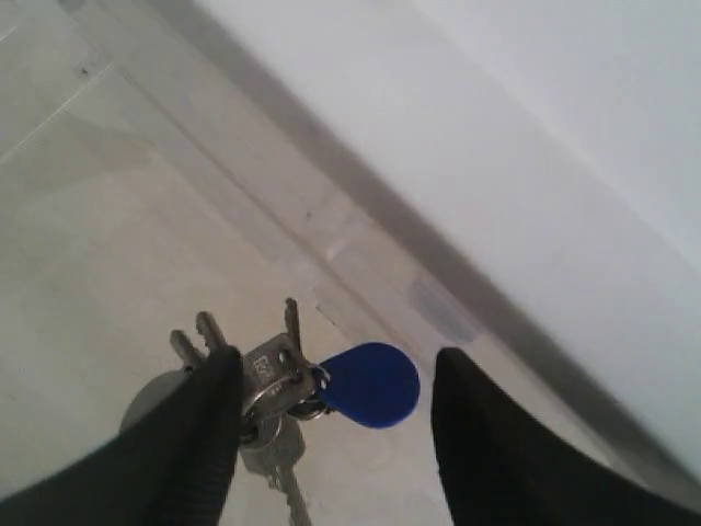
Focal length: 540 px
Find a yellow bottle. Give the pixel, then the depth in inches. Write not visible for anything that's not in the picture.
not visible
Compare pixel x=94, y=251 with pixel x=502, y=484: which one is closer to the camera?
pixel x=502, y=484
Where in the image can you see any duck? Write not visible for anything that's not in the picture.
not visible
What's the straight distance from pixel x=255, y=237 over to pixel x=217, y=363 in inches?
7.1 inches
Locate any keys with one point. Write not visible for anything that's not in the picture.
x=286, y=384
